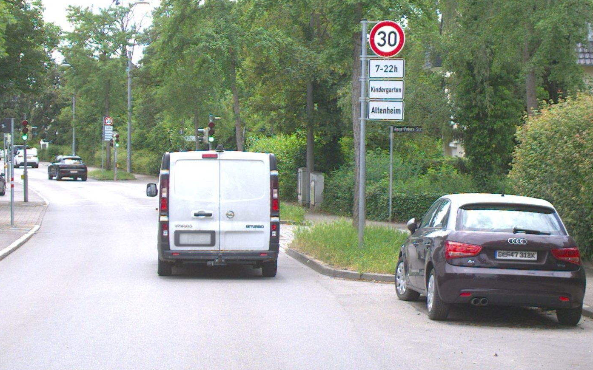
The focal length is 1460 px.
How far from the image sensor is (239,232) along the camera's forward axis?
2126cm

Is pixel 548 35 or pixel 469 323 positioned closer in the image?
pixel 469 323

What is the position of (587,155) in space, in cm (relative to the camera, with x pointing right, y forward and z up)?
(460, 2319, 47)

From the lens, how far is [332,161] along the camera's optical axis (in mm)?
56713

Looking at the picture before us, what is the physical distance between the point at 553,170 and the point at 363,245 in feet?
12.4

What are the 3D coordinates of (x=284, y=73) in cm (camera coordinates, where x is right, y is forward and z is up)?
(-45, 5525, 421)

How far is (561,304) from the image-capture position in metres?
15.7

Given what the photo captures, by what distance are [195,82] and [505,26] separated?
3012 cm

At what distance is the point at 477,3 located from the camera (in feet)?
116

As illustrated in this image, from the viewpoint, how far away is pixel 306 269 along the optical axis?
24556 millimetres

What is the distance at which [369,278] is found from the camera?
21952mm

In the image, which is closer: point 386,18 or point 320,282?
point 320,282

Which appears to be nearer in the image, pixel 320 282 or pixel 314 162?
pixel 320 282

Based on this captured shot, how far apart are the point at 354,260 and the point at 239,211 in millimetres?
2546

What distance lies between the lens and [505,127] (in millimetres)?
43469

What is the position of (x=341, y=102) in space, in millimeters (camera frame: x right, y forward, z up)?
(1685, 54843, 3095)

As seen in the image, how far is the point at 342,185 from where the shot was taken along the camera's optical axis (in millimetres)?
51318

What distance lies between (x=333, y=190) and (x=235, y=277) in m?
31.1

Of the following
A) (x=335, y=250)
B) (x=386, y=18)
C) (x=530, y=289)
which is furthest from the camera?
(x=386, y=18)

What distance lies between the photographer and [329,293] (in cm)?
1933

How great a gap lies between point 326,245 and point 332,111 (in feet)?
93.3

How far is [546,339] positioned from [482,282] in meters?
1.22

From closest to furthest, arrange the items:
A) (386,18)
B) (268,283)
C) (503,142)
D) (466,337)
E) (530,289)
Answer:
(466,337), (530,289), (268,283), (386,18), (503,142)
